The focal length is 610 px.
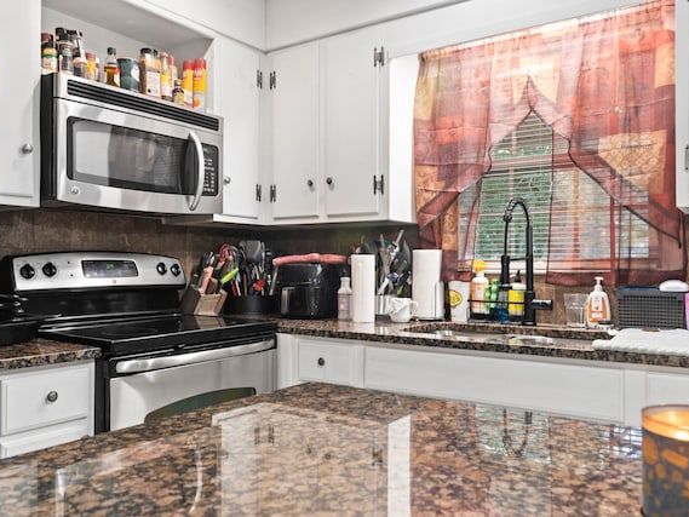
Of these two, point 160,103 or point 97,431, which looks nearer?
point 97,431

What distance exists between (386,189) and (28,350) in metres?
1.60

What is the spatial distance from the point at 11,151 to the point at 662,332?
2.34 metres

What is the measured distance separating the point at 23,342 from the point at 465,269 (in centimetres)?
186

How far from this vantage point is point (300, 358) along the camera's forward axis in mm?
2567

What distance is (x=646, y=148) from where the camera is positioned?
239 centimetres

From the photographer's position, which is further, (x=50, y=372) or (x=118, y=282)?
(x=118, y=282)

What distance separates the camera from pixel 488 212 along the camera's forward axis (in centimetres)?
288

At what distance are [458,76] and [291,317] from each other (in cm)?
138

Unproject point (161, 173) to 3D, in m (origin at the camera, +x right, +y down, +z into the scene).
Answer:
(-0.77, -0.36, 2.58)

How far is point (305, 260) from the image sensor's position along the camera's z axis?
2909 millimetres

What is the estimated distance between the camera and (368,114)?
2837 mm

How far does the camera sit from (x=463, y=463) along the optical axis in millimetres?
745

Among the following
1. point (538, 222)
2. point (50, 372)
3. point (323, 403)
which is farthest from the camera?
point (538, 222)

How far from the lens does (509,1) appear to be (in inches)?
98.8

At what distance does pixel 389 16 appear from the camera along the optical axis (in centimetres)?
278

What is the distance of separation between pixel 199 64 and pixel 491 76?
1.35 m

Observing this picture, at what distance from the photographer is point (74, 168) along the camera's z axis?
7.28 feet

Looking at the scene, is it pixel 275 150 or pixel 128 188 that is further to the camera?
pixel 275 150

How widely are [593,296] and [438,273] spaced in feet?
2.17

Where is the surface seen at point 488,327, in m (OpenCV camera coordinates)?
(0.61, 0.29, 2.61)

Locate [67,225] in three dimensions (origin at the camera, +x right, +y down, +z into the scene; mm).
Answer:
(-1197, -141, 2622)

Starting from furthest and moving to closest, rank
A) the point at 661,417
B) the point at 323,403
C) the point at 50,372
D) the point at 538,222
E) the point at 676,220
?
the point at 538,222
the point at 676,220
the point at 50,372
the point at 323,403
the point at 661,417
